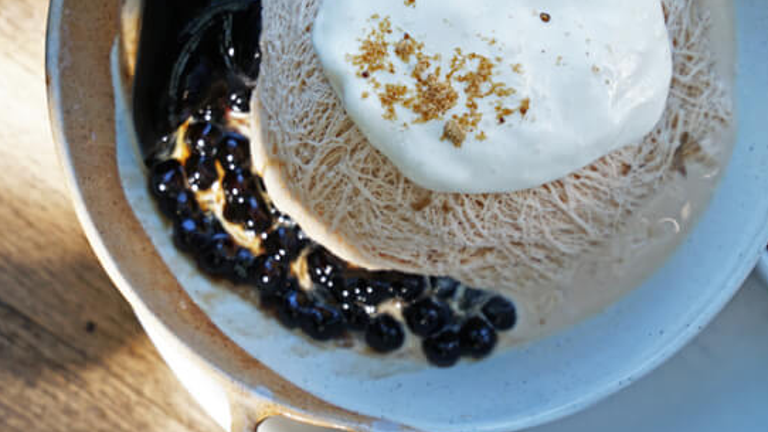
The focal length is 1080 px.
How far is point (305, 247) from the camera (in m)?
0.301
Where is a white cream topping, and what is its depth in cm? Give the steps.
Location: (490, 55)
Endpoints: (312, 30), (669, 78)
Size in pixels = √((669 − 312)² + (78 − 30)²) = 360 px
True size ≈ 8.7 cm
Depth = focal length × true size / size in pixels = 1080 × 8.7 / 360 = 26.1 cm
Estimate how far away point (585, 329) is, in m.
0.295
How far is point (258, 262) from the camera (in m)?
0.299
